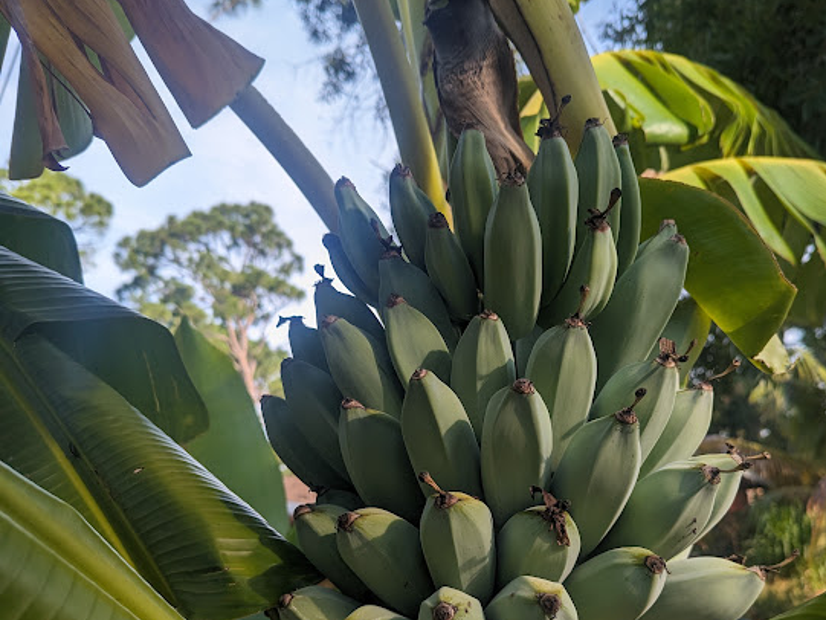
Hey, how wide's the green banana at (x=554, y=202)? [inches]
About 1.3 in.
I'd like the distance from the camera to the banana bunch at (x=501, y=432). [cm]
Depth: 61.6 cm.
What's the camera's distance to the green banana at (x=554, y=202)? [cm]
Estimated at 71.0 cm.
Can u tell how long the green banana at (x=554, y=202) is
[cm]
close to 13.9 cm
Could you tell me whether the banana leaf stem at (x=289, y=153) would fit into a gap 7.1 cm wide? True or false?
true
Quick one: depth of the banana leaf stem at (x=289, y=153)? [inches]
I'd estimate 38.4 in.
